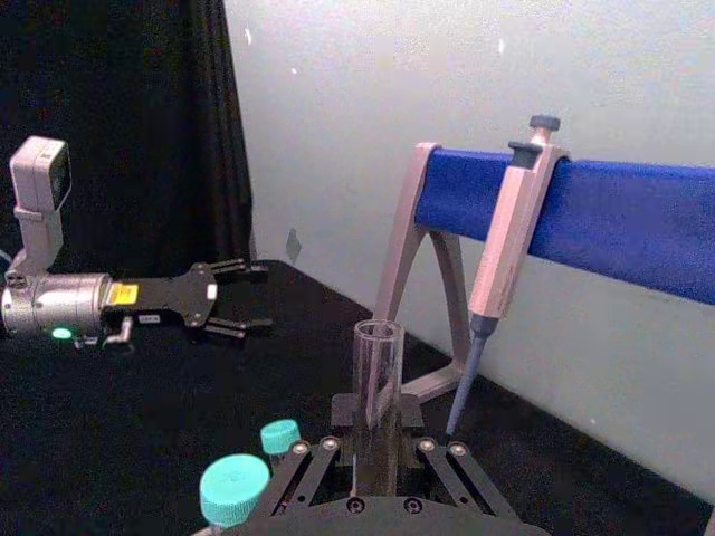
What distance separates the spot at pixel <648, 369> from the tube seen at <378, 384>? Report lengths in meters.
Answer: 0.345 m
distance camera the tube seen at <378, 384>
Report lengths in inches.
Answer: 5.5 in
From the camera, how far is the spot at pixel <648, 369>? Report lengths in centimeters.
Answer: 37.7 cm
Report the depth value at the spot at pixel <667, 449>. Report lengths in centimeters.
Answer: 37.6 cm
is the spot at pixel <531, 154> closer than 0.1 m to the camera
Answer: no
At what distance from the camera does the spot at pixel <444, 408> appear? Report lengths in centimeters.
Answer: 47.2 cm
